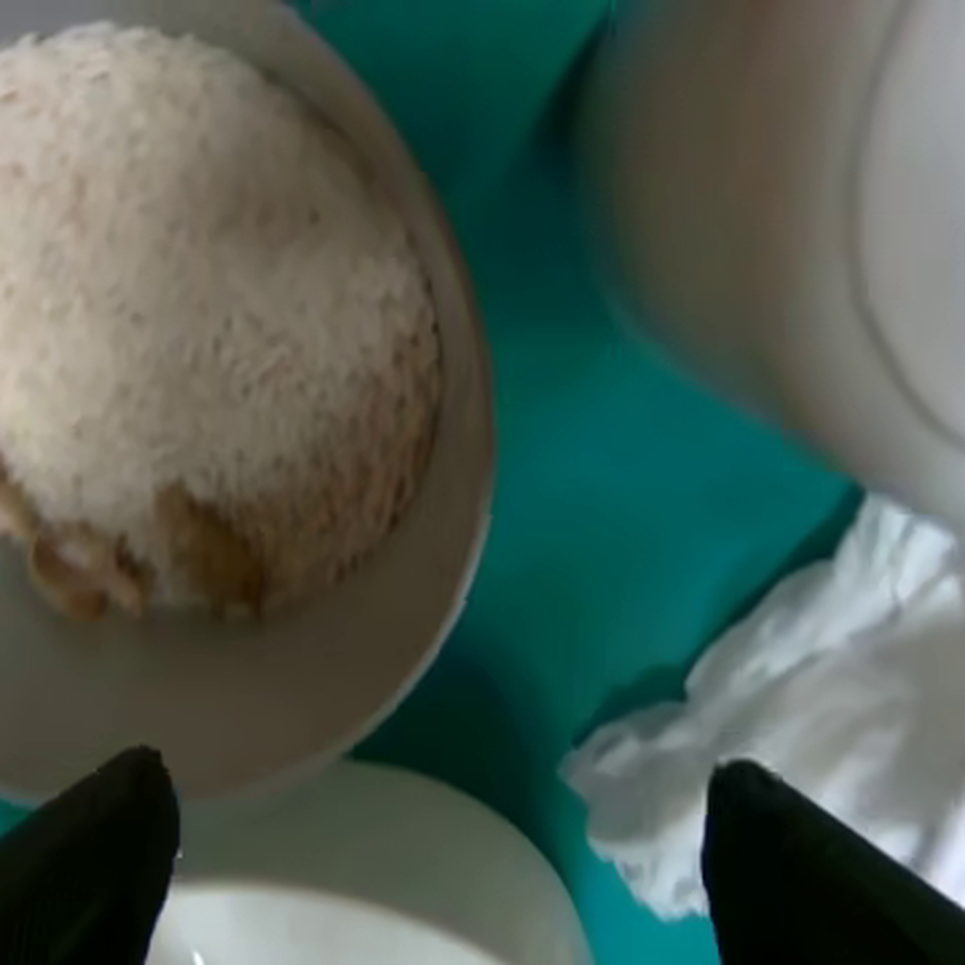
Along where the gripper points, the separation between its tips and the small white bowl located at column 365, row 869 is 2 cm.
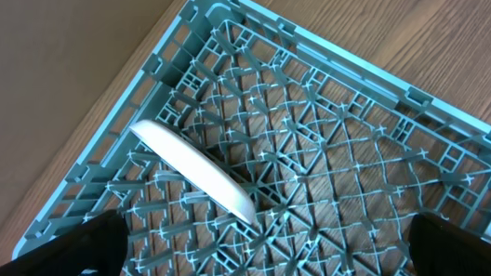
Along where the gripper points, the separation between its tips and the teal plastic tray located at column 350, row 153 is 31 cm.
